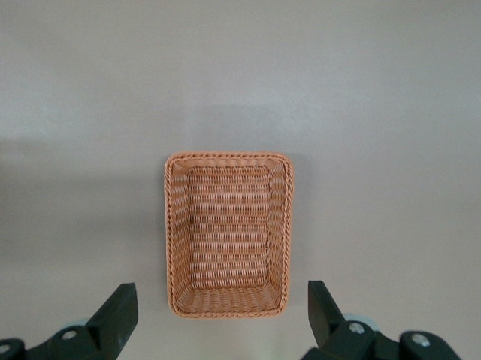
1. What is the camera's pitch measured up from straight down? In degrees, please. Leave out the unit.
8
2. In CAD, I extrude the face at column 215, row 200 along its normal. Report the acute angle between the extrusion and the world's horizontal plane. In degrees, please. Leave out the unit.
88
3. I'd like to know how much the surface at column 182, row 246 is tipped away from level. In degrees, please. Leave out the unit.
66
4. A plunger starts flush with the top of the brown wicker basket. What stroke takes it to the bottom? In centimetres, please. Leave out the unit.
6.0
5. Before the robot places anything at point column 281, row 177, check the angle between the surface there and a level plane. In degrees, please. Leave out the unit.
68
